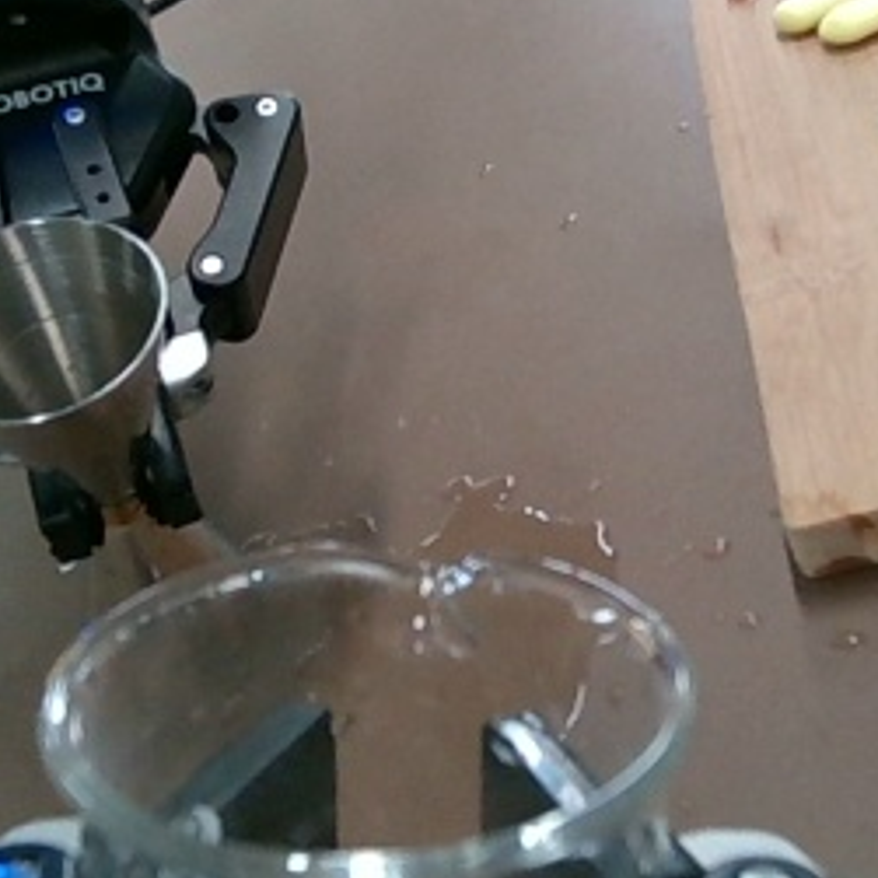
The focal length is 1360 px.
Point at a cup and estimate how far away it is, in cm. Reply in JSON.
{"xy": [365, 781], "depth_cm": 16.1}
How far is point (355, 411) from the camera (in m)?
0.43
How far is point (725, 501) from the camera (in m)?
0.34
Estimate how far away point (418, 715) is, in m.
0.16
